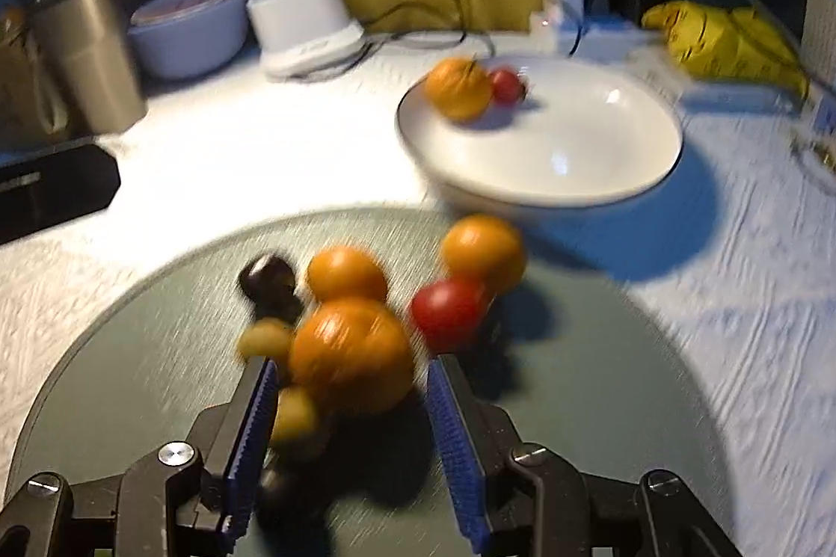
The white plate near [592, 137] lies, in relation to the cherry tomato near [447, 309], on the right side of it in the image.
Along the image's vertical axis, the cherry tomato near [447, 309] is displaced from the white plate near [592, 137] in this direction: down.
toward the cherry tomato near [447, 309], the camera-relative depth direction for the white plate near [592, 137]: closer
